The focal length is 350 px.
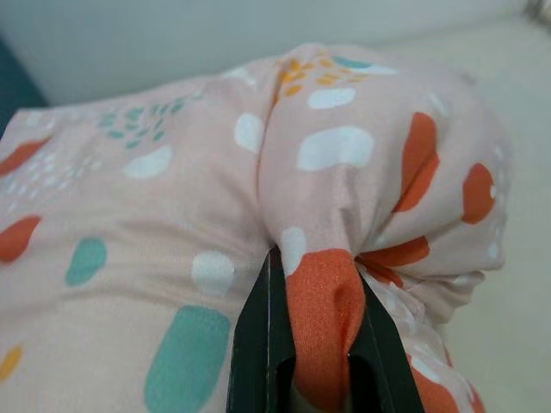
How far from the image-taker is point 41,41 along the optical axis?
83.4 cm

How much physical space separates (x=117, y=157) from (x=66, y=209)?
0.027 m

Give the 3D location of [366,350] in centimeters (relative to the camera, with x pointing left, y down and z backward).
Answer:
(-1.8, 2.8, -6.6)

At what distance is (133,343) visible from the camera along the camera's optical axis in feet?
0.286

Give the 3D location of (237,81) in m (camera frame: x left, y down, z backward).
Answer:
(0.015, -0.050, -0.142)

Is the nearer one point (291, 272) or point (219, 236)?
point (291, 272)

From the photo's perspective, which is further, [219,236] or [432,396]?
[219,236]

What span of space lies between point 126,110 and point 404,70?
0.123m

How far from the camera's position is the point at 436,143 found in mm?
110

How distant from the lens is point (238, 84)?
0.140m

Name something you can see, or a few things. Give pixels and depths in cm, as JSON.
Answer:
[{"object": "pillow", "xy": [328, 214], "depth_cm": 8.1}]

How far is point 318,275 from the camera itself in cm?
7.2

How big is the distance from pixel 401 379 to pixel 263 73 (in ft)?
0.393

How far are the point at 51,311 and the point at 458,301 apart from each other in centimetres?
15.6

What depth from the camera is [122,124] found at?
153mm

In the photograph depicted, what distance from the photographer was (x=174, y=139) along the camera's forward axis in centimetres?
12.5

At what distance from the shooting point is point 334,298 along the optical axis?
6.9 cm

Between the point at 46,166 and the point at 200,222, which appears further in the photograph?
the point at 46,166
